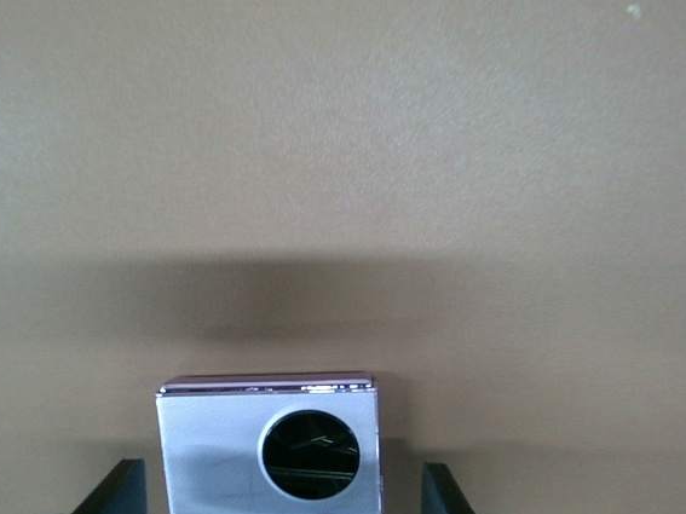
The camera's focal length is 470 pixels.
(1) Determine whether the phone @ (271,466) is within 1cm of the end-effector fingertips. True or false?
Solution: false
